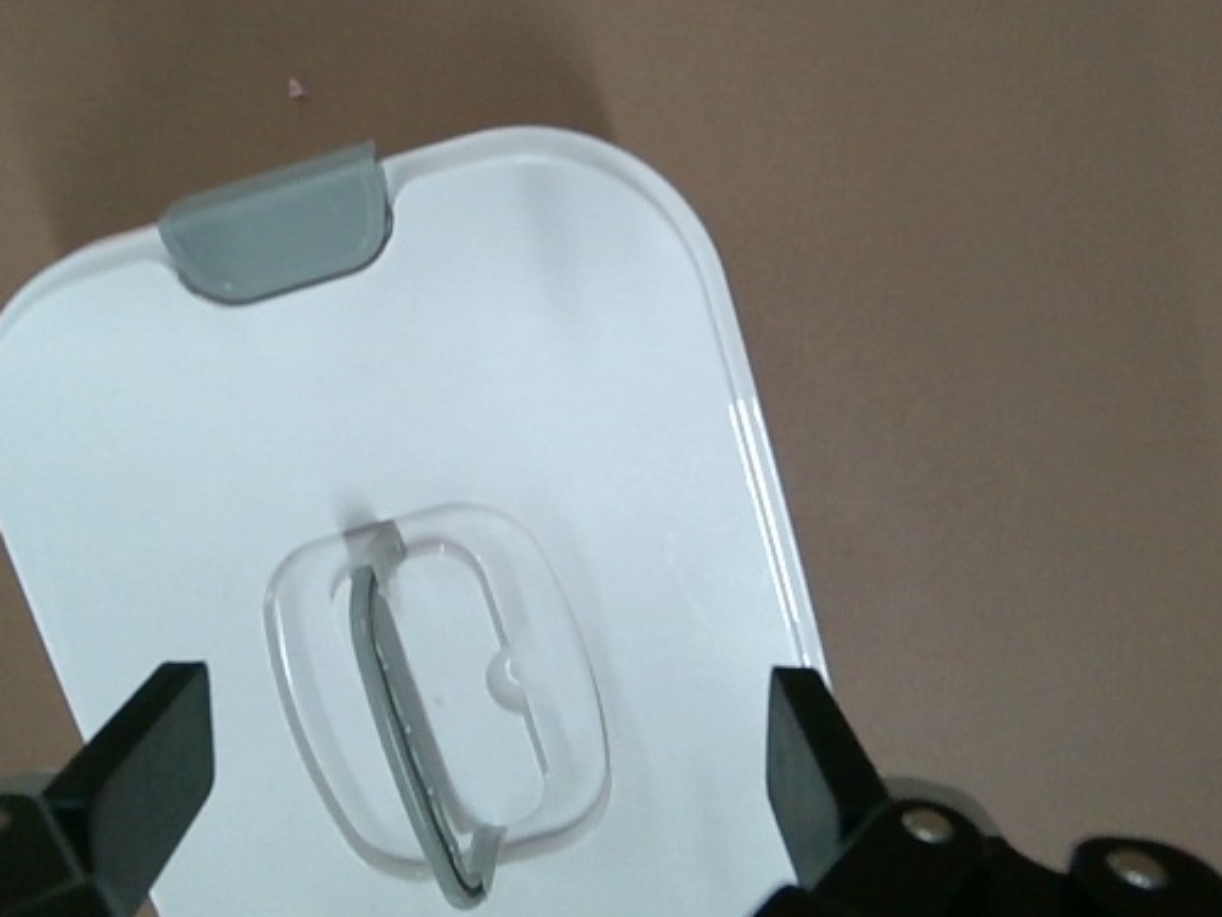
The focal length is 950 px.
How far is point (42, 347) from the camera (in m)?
0.278
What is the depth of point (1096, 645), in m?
0.448
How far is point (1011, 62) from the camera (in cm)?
40.0
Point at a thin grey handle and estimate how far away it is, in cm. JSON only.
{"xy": [462, 874], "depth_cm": 27.9}
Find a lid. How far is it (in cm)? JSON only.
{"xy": [447, 493], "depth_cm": 28.5}
